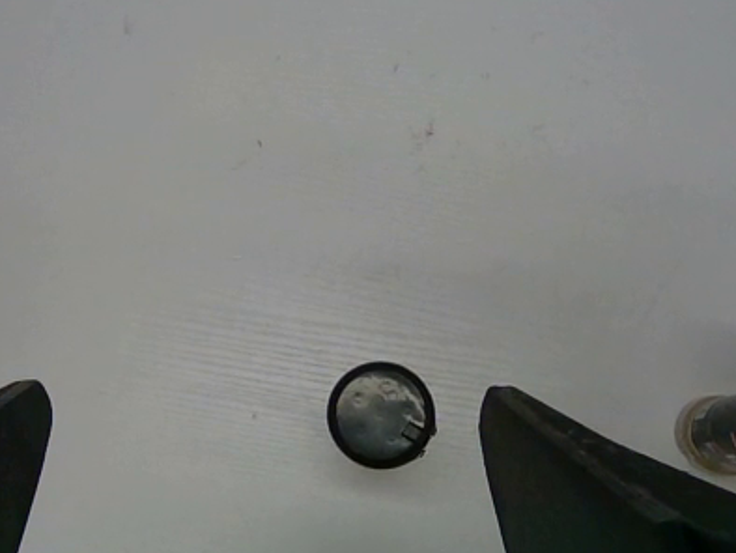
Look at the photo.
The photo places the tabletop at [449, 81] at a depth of 425 millimeters.
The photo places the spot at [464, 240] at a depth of 401 millimeters.
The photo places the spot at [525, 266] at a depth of 397 millimeters.
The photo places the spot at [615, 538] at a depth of 90 millimeters.
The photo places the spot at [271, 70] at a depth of 426 millimeters.
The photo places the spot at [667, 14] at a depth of 438 millimeters.
